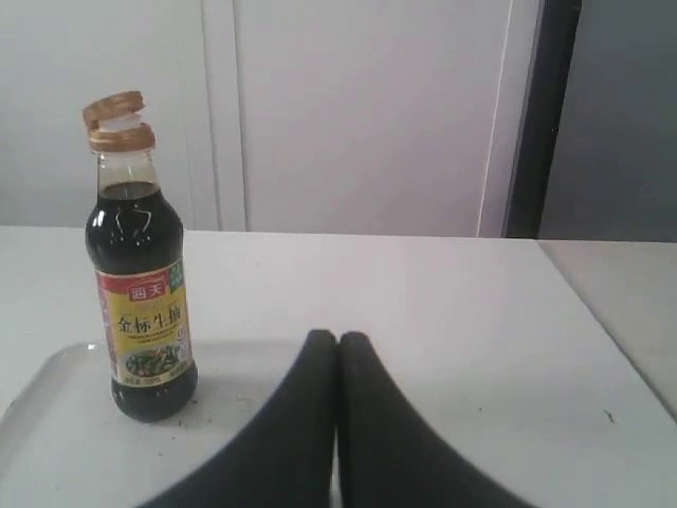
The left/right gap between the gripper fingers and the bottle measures 13cm left.
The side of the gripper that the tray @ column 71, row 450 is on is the left.
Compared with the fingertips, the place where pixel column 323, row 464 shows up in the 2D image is lower.
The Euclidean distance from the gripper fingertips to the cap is 28cm.
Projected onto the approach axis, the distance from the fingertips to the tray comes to 21cm.
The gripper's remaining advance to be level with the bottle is 24cm.
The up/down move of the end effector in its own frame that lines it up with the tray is 22cm down.
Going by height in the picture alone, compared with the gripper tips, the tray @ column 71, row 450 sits lower.
